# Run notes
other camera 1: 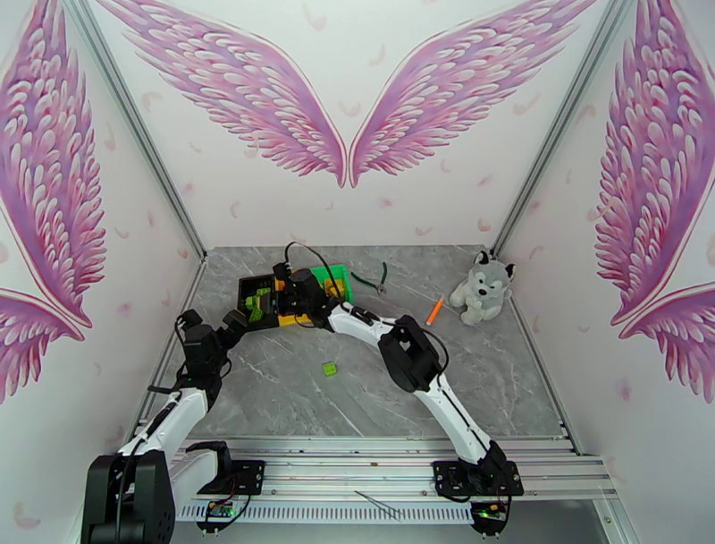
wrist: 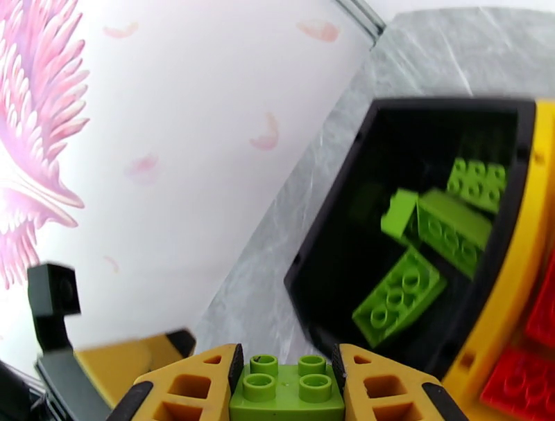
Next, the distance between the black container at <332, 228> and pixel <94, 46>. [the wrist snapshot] Just about 394 mm.
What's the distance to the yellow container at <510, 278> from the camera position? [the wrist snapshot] Close to 81 mm.
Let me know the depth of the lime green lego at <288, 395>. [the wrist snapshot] The lime green lego at <288, 395> sits about 66 mm away.
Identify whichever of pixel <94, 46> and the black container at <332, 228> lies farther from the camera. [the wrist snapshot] It's pixel <94, 46>.
